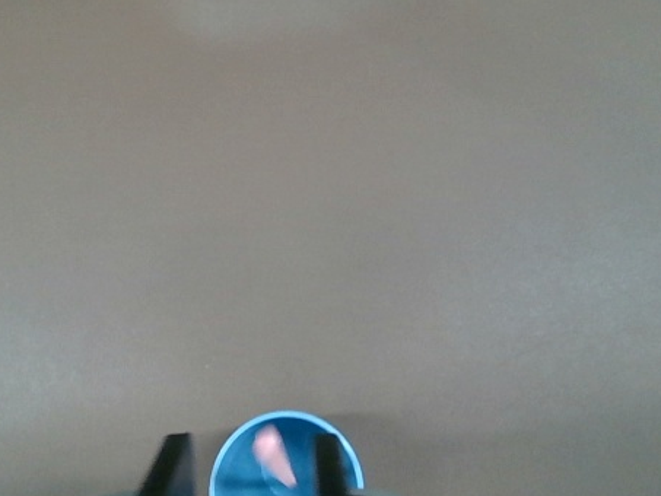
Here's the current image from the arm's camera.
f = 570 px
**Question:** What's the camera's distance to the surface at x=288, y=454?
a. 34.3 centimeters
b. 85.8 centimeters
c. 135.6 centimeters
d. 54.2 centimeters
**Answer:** a

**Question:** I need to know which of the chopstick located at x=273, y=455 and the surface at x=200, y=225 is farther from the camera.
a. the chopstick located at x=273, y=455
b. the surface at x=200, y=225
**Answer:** b

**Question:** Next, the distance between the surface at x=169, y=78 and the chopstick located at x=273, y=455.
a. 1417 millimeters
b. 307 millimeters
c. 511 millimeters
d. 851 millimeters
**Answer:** b

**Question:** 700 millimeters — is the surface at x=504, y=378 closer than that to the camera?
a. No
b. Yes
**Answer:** b

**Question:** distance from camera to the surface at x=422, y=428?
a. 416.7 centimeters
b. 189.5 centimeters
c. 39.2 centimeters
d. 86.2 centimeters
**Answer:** c

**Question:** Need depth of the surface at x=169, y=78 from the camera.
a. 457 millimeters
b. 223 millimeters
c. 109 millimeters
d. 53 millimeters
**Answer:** a

